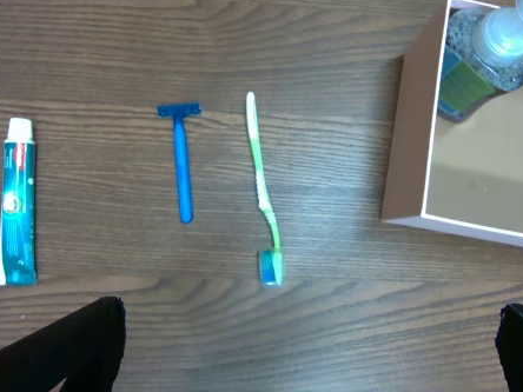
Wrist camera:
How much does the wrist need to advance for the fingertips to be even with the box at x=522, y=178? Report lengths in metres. 0.299m or so.
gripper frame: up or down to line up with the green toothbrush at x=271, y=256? Shift down.
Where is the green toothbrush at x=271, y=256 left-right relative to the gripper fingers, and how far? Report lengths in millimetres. It comes to 39mm left.
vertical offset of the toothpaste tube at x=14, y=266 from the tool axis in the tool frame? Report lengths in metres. Go 0.139m down.
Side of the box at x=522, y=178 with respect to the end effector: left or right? I'm going with right.
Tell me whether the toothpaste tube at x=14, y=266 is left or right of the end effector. Left.
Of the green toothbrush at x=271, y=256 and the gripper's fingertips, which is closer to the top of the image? The green toothbrush at x=271, y=256 is nearer the top of the image than the gripper's fingertips.
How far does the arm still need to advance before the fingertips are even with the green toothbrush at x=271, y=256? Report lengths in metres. Roughly 0.217m.
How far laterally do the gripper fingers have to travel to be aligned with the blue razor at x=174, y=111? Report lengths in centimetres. Roughly 13.4cm left for the blue razor at x=174, y=111.
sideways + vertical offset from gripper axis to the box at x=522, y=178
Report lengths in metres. It's 0.225m right and 0.106m down in the gripper's frame.
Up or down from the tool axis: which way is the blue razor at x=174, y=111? Move down.
